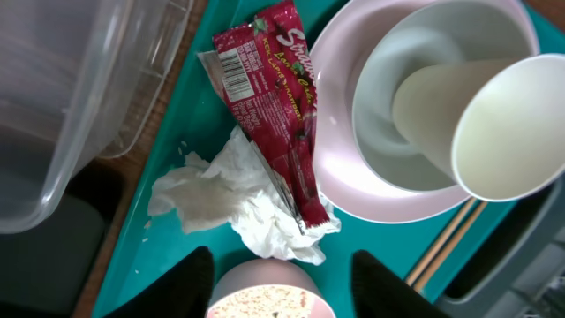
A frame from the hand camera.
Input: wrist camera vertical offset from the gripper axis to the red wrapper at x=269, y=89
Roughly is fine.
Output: 3cm up
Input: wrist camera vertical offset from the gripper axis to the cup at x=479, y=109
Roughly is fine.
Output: 3cm up
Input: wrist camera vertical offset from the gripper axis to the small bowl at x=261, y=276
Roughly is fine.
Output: 11cm down
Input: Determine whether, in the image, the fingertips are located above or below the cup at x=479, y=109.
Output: below
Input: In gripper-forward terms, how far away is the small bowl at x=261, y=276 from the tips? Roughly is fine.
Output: 9cm
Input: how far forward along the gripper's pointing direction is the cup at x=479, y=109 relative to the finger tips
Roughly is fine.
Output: 7cm
